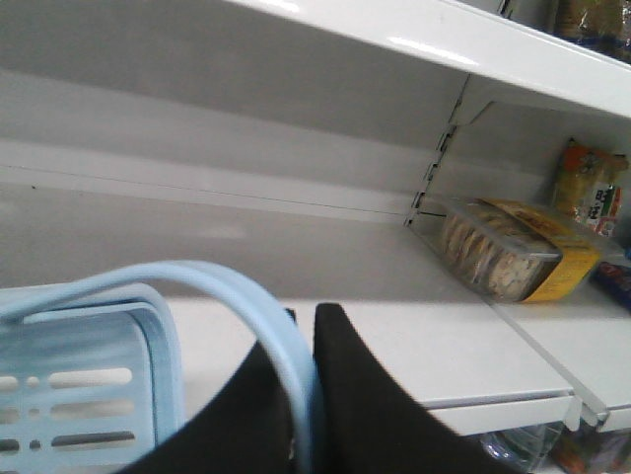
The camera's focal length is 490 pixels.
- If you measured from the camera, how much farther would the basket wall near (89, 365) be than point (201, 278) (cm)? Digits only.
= 19.2
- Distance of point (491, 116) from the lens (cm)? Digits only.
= 74.1
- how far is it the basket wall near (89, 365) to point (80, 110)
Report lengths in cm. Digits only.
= 36.2
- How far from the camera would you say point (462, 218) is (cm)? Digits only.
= 63.7
